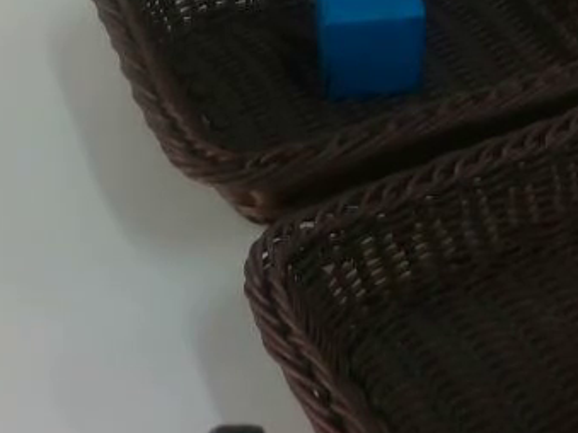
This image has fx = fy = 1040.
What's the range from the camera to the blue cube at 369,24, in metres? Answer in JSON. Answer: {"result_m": 0.503}
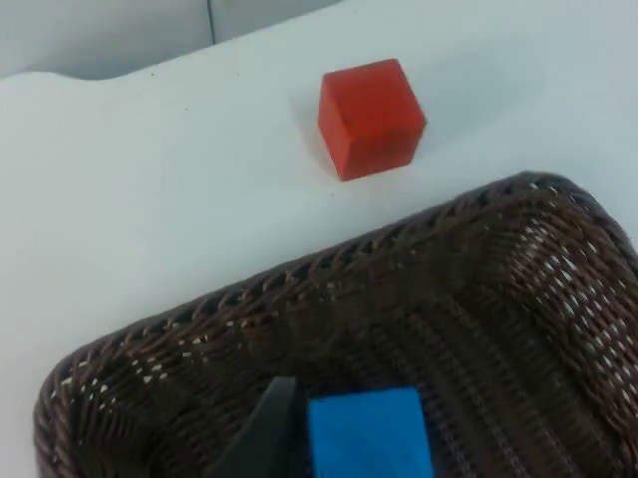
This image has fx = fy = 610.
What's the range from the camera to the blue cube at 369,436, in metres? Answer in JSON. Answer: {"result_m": 0.265}
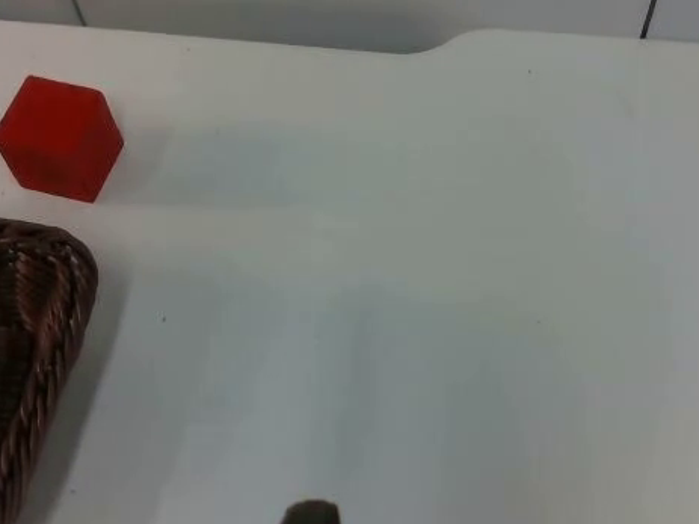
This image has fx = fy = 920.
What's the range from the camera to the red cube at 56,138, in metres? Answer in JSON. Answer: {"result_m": 0.540}
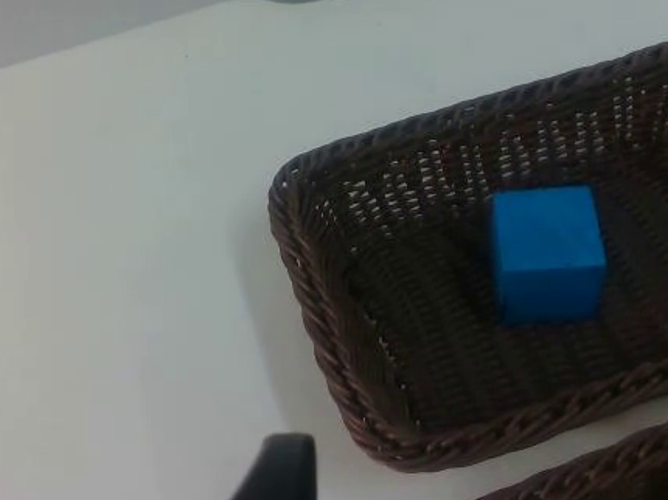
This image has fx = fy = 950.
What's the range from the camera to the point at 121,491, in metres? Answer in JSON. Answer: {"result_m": 0.482}
